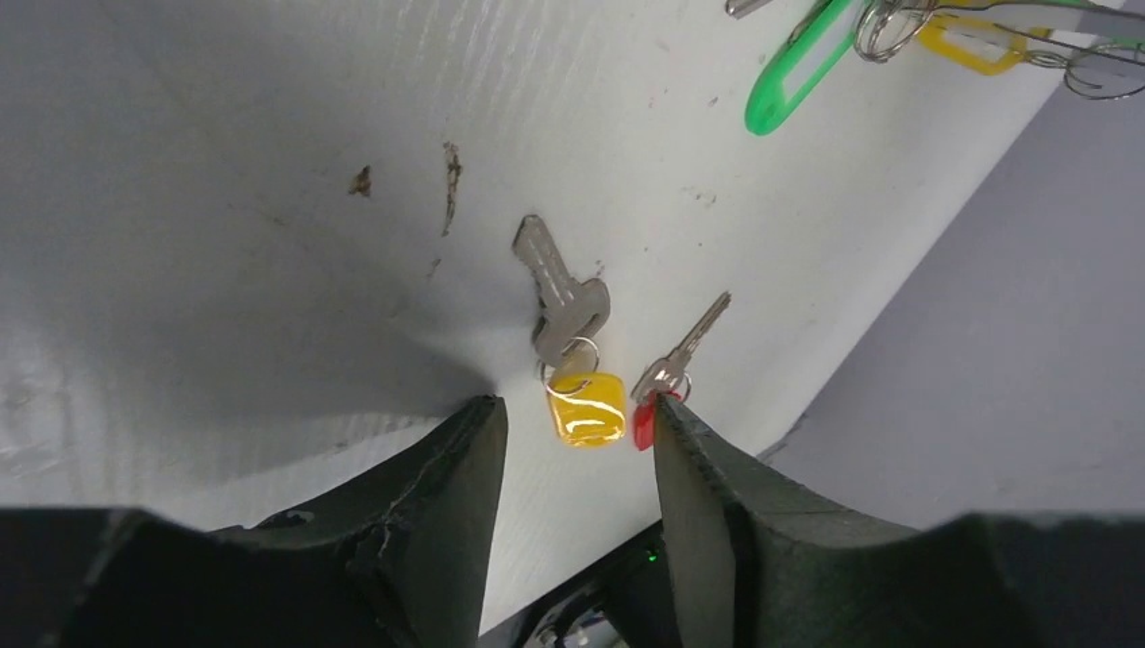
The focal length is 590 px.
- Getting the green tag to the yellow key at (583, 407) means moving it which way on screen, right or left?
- Left
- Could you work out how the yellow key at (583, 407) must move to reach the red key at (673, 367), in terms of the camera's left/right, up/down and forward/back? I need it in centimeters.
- Right: 3.4 centimeters; up: 0.7 centimeters; forward: 5.8 centimeters
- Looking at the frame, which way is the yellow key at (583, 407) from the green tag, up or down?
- Down
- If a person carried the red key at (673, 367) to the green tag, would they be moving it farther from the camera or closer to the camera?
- Closer
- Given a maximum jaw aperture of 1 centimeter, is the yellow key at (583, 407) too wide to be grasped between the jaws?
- Yes
